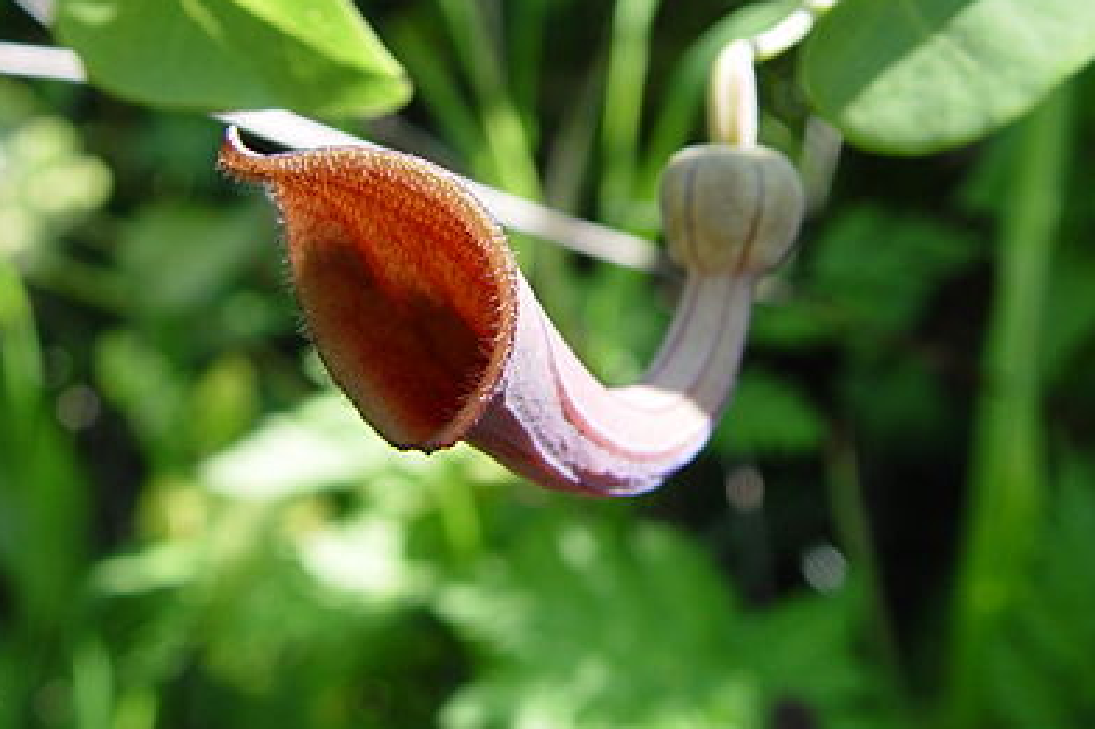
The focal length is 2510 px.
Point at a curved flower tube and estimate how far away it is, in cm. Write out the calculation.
Location: (493, 330)
Opposite edges: (291, 269), (744, 342)
Size in the image = √((744 − 291)² + (342 − 269)²) = 459 px
Real size ≈ 2.2 cm
Distance = focal length × real size / size in the image = 2510 × 2.2 / 459 = 12.0 cm
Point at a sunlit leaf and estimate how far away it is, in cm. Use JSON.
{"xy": [216, 6], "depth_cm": 15.6}
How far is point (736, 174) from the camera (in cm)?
14.0
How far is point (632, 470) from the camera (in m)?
0.128
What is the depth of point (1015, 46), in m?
0.148
